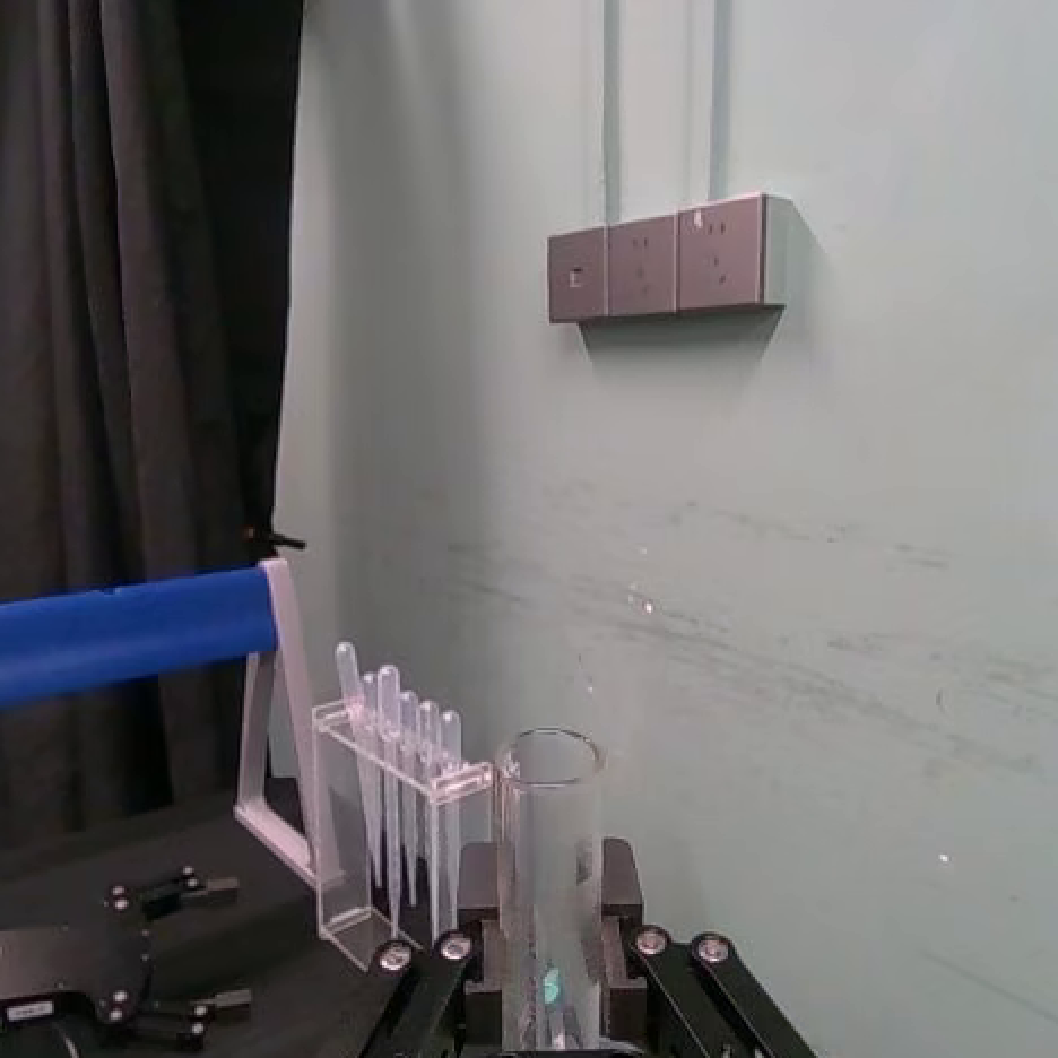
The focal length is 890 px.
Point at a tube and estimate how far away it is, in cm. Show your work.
Location: (550, 848)
Edges: (498, 889), (600, 887)
Size in the image = sqrt((600 - 498)^2 + (889 - 887)^2) = 102 px
Physical size: about 1.7 cm
Depth = focal length * physical size / size in the image = 890 * 1.7 / 102 = 14.8 cm
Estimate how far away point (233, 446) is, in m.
1.044
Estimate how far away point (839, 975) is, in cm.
77.9
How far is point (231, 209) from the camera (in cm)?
119.2
